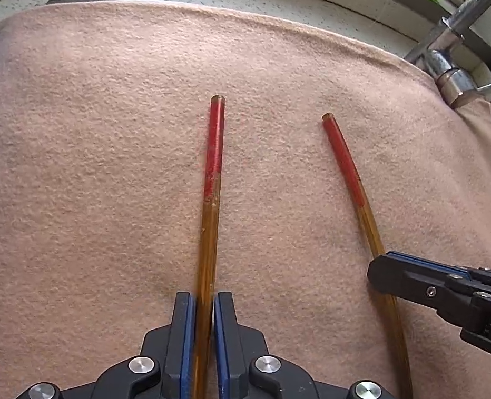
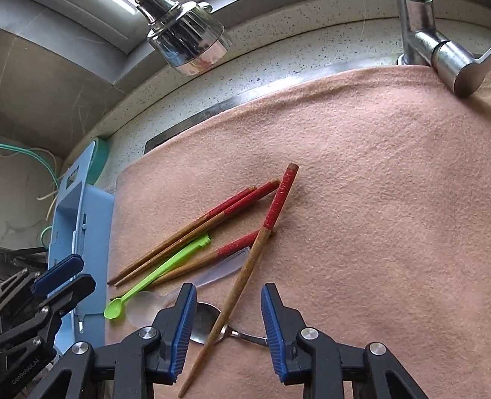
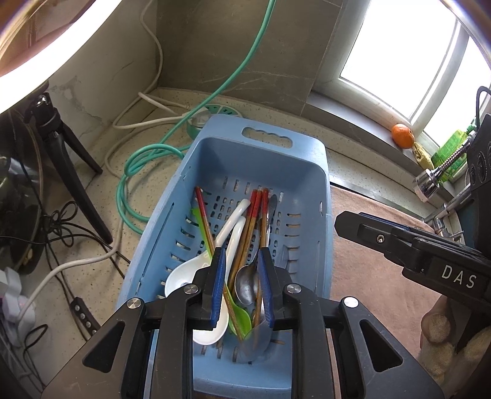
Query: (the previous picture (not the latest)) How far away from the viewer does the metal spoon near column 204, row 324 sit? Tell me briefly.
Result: 0.157 m.
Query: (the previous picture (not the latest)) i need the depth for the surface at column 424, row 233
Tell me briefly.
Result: The depth is 0.105 m.
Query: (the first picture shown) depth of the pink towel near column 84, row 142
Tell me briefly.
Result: 0.130 m from the camera.
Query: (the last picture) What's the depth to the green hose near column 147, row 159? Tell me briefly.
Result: That's 0.254 m.
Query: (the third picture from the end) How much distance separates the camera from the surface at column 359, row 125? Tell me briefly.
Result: About 0.207 m from the camera.
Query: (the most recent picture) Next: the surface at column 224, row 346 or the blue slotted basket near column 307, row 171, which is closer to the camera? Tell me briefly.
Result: That would be the surface at column 224, row 346.
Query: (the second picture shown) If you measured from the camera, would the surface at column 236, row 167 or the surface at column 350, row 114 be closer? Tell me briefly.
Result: Pretty sure it's the surface at column 350, row 114.
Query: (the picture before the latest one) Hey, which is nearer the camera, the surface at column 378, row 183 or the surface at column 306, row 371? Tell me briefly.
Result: The nearer one is the surface at column 306, row 371.
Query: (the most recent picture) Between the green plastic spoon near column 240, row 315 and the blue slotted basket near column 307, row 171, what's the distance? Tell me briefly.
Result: I'd say 0.198 m.
